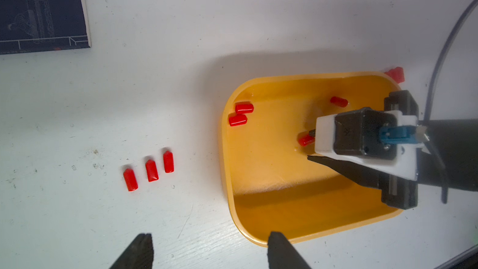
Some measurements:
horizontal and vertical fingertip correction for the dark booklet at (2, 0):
left 218 mm, then up 102 mm
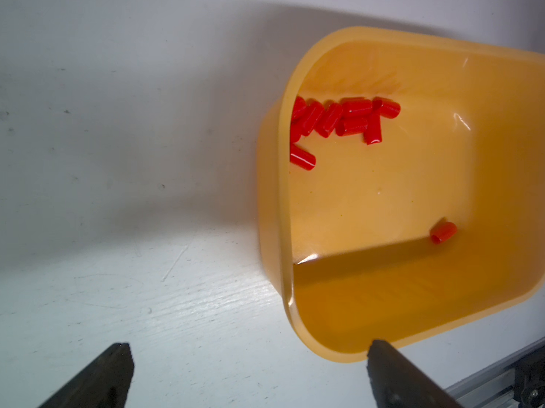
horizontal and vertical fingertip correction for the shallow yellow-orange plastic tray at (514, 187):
right 227 mm, then up 10 mm
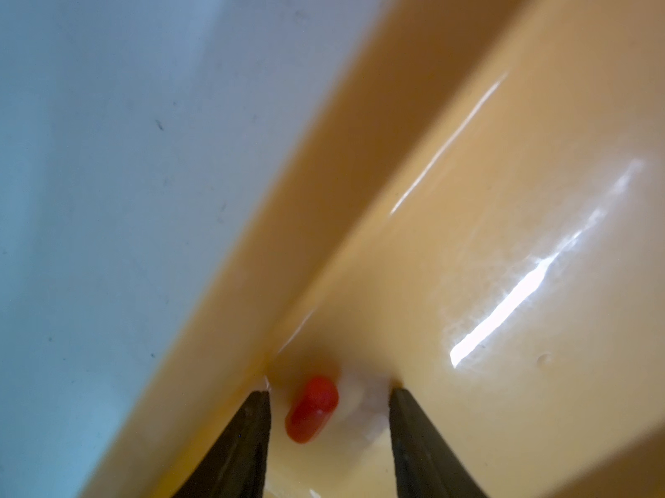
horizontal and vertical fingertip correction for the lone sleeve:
left 6 mm, then down 2 mm
